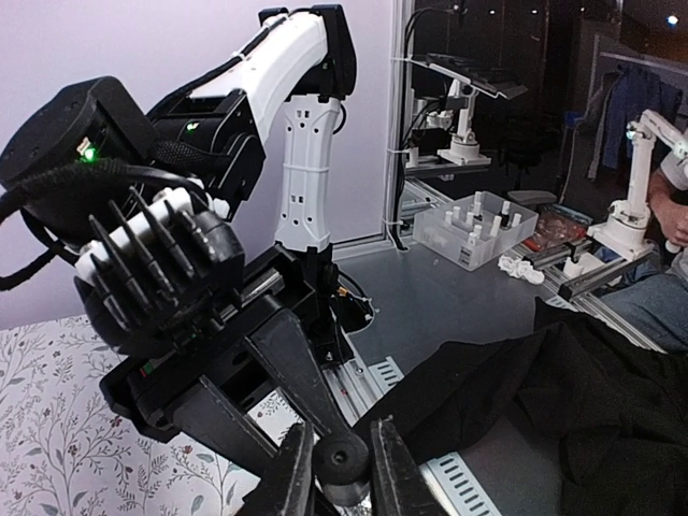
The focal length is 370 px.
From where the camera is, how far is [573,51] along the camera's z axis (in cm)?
294.4

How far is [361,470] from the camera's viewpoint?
0.231 ft

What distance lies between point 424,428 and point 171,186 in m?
0.357

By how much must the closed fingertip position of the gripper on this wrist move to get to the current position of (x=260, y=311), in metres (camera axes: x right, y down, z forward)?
(-0.031, -0.030, 0.042)

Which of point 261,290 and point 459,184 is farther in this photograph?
point 459,184

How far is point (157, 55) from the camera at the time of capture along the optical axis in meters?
0.471

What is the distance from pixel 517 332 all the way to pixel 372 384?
0.260 meters

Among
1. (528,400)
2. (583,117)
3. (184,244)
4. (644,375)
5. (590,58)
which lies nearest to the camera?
(184,244)

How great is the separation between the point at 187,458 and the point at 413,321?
0.386 metres

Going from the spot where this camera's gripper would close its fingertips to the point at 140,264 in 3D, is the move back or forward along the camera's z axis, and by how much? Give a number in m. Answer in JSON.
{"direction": "back", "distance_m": 0.033}

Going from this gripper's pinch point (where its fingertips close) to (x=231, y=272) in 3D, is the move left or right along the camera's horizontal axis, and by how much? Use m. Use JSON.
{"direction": "left", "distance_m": 0.025}

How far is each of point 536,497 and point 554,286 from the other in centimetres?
44.6

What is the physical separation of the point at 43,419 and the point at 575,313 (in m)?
0.831

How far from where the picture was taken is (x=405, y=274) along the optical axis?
0.683 metres

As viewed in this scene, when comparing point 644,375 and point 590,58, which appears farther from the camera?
point 590,58

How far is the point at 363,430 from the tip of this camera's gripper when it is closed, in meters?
0.284

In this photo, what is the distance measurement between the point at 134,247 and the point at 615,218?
3.247ft

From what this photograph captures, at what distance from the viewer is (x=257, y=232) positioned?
69.0 centimetres

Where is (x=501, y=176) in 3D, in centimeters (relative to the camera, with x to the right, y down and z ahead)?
(142.1, -67.1, 298.6)

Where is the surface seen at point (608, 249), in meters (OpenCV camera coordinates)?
(0.669, -0.007, 0.746)

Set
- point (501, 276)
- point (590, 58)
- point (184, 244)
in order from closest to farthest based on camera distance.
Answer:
point (184, 244) → point (501, 276) → point (590, 58)

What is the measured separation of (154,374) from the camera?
0.385 ft

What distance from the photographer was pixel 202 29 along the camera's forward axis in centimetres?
47.9

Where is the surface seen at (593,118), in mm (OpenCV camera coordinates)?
(1000, -529, 1144)

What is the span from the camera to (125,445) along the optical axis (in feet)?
1.166

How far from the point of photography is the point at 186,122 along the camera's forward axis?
8.27 inches

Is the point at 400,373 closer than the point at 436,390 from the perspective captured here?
No
